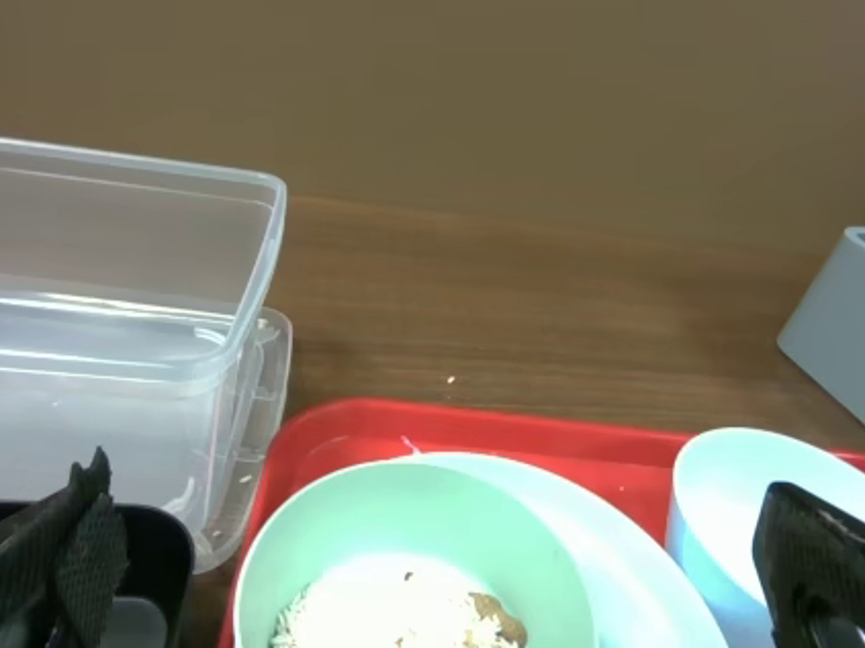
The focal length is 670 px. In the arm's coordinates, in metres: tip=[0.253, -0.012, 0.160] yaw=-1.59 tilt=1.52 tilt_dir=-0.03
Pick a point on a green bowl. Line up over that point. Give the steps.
Green bowl: pixel (448, 567)
Going straight down, the gripper lands: below the picture
Gap right in the picture: about 0.035 m
Gap up in the picture: about 0.123 m
Picture right, in the arm's axes = (cos(yaw), sin(yaw)) = (cos(-1.59), sin(-1.59)) = (-0.019, -1.000)
Picture up, in the arm's axes = (-sin(yaw), cos(yaw)) = (1.000, -0.019)
Move = gap right * picture right + gap up * picture up = 0.035 * (-0.019, -1.000) + 0.123 * (1.000, -0.019) = (0.122, -0.037) m
Target = tip + move = (0.253, -0.012) + (0.122, -0.037) = (0.375, -0.049) m
Distance to move = sqrt(0.122^2 + (-0.037)^2) = 0.127 m
Lined up before moving (within 0.02 m)? 0.127 >= 0.02, so no
